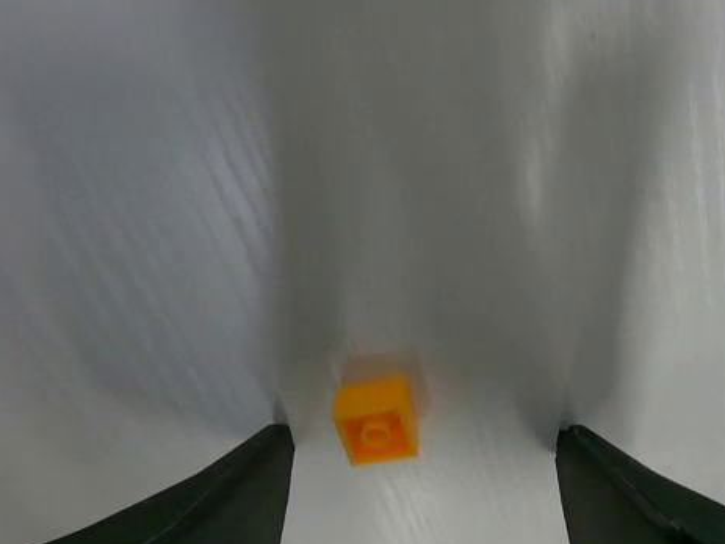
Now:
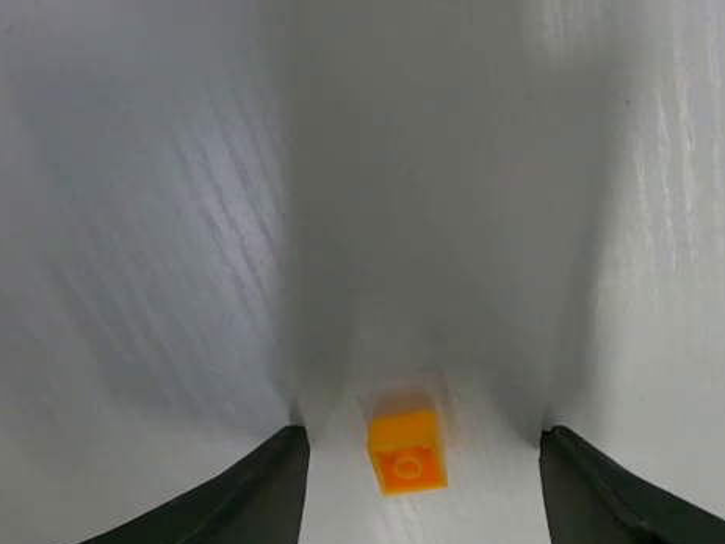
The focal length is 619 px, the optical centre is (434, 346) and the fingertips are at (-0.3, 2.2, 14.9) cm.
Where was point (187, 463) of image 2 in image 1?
[172, 456]
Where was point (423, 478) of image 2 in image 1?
[400, 454]
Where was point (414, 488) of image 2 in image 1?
[385, 458]
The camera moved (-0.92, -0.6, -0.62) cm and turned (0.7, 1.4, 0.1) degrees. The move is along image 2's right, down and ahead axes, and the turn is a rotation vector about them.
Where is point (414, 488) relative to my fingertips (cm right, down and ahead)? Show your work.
Match in image 1: (385, 458)
Lens distortion: small
Without the rotation = (385, 458) rotated by (-0.7, -1.4, -0.1) degrees = (370, 466)
Disparity in x = 370 − 414 = -44 px
Pixels from centre = 370 − 434 = -64 px
Depth = (focal length × move right − pixels from centre × move ahead) ÷ disparity = (619 × (-0.92) − (-64) × (-0.62)) ÷ (-44) = (-569.48 − 39.68) ÷ (-44) = -609.16 ÷ (-44) = 13.8 cm
Right of the camera = (x − centre x) × depth ÷ focal length = (414 − 434) × 13.8 ÷ 619 = -0.4 cm
Down from the camera = (y − centre y) × depth ÷ focal length = (488 − 346) × 13.8 ÷ 619 = 3.2 cm
From the fingertips = (right, down, depth) − fingertips = (-0.4, 3.2, 13.8) − (-0.3, 2.2, 14.9) = (-0.1, 1.0, -1.1) cm
If I closed now, would that point be between the fingertips? yes
